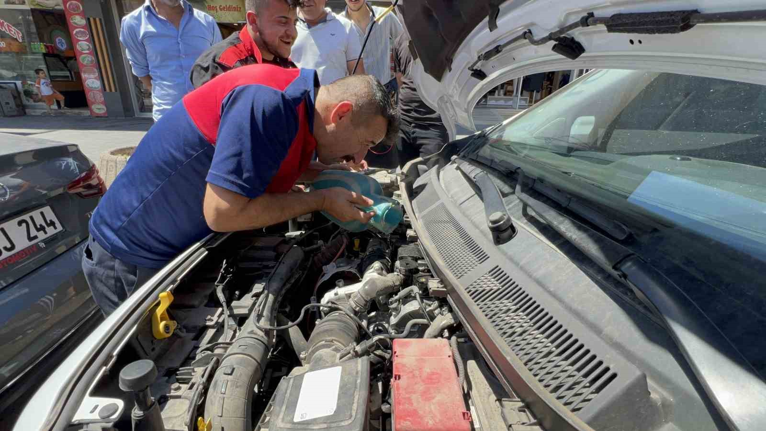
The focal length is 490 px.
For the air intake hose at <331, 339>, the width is 7.4 cm.
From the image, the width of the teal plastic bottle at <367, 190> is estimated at 15.5 cm.
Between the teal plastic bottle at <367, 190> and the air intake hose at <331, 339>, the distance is 47.4 cm.
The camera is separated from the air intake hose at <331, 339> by 98.9 cm.
